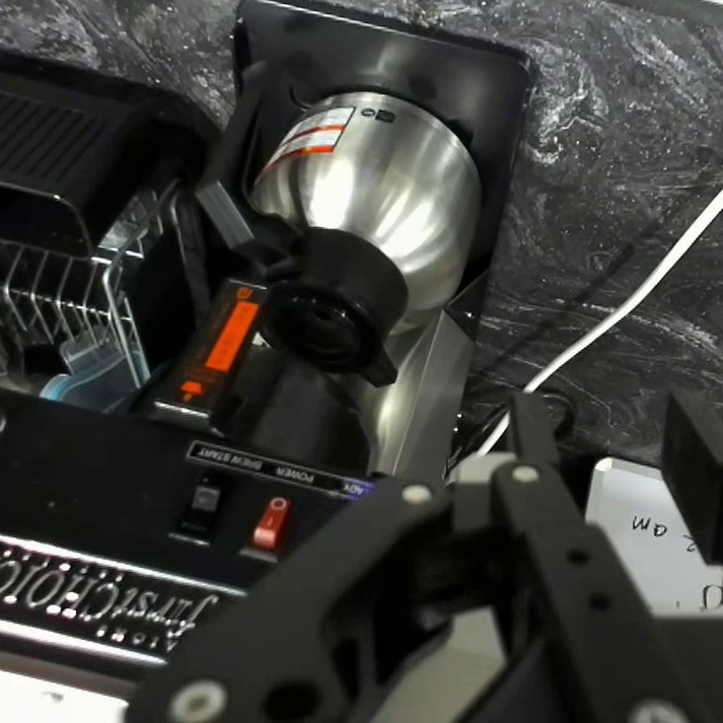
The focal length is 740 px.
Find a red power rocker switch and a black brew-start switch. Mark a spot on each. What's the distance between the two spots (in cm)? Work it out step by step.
Red power rocker switch: pixel (271, 521), depth ≈ 30.2 cm
Black brew-start switch: pixel (202, 509), depth ≈ 30.1 cm
Offset in the image plane ≈ 2.8 cm
Depth offset = 30.2 - 30.1 = 0.1 cm
Total distance = sqrt(offset in the image plane^2 + depth offset^2) = sqrt(2.8^2 + 0.1^2) = 2.8 cm
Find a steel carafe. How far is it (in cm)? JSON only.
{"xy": [381, 179], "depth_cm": 51.0}
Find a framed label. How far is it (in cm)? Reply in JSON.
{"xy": [51, 590], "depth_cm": 27.0}
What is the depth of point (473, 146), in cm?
58.2
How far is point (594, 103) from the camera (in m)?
0.55
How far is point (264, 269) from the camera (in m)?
0.50
